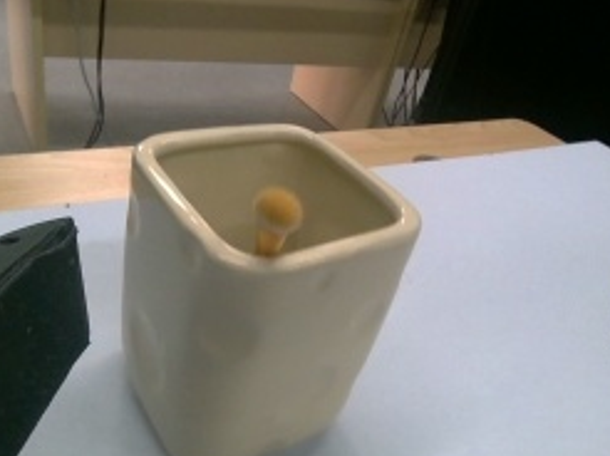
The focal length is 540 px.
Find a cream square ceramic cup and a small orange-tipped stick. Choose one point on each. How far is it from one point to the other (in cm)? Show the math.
Cream square ceramic cup: at (249, 325), depth ≈ 15.5 cm
Small orange-tipped stick: at (278, 206), depth ≈ 12.2 cm
Gap in the image plane ≈ 3.4 cm
Depth gap = 15.5 - 12.2 = 3.3 cm
Distance = √(gap in the image plane² + depth gap²) = √(3.4² + 3.3²) = 4.7 cm
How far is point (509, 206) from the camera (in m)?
0.45
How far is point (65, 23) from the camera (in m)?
1.38
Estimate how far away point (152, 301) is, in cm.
18.1
